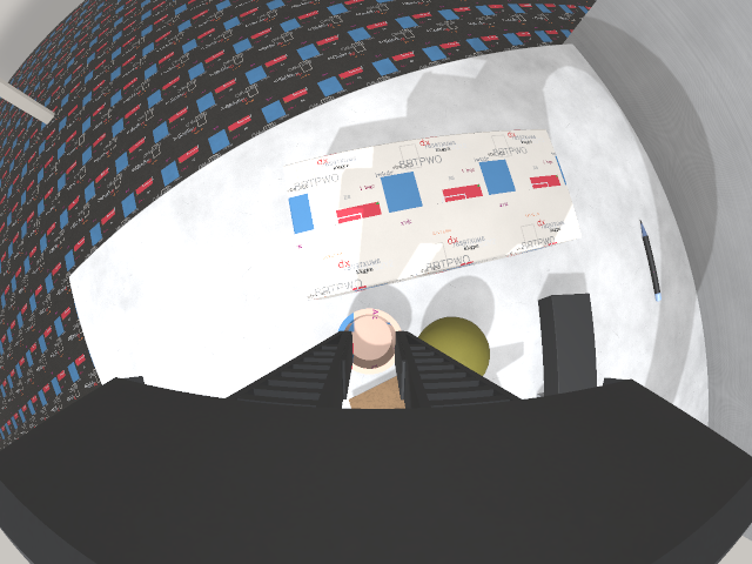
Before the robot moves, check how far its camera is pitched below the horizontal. ~87 deg
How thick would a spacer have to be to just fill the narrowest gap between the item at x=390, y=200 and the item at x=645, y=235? ~168 millimeters
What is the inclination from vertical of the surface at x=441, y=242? ~90 deg
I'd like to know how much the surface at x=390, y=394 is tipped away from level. ~54 deg
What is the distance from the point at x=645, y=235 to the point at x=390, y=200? ~310 millimeters
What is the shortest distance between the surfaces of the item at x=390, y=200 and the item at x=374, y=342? ~14 millimeters
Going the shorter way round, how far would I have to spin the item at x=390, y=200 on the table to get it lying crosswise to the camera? ~13 deg
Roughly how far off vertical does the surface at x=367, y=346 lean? ~90 deg
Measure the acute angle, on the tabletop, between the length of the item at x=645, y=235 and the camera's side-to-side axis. ~73 deg
